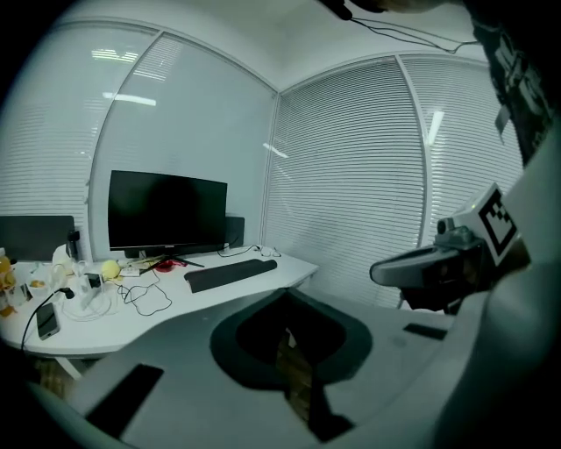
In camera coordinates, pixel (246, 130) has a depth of 96 cm.
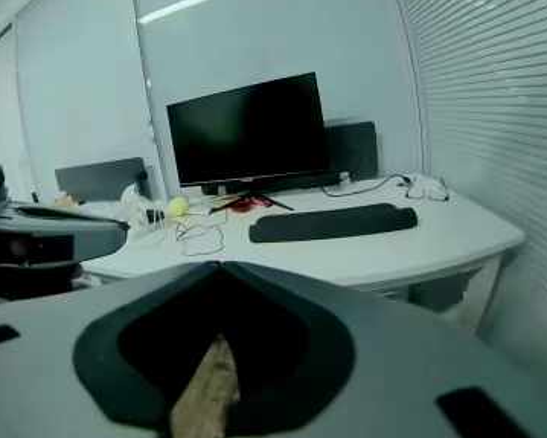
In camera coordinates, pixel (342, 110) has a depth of 93 cm.
